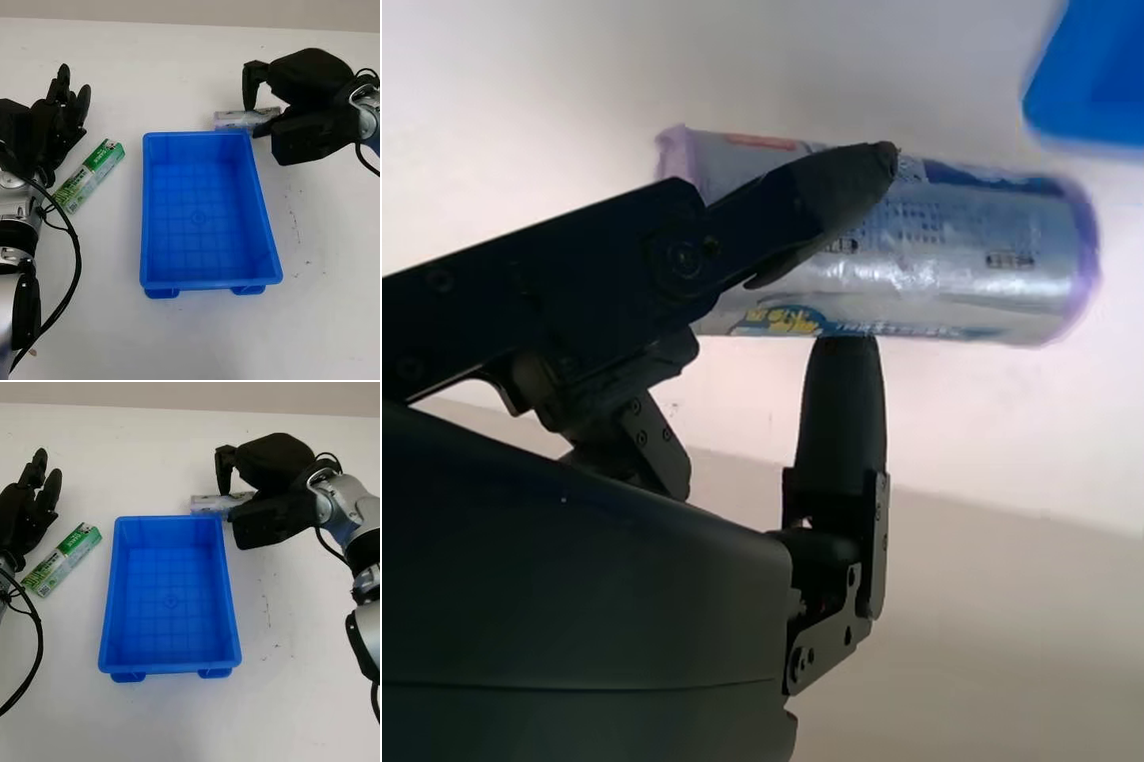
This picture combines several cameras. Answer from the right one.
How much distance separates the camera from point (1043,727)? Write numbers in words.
five hundred ninety-one millimetres
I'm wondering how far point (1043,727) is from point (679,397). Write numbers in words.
four hundred eighty millimetres
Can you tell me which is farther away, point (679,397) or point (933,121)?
point (679,397)
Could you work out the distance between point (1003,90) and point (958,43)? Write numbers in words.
twenty-two millimetres
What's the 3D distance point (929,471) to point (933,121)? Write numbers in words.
three hundred thirty-eight millimetres
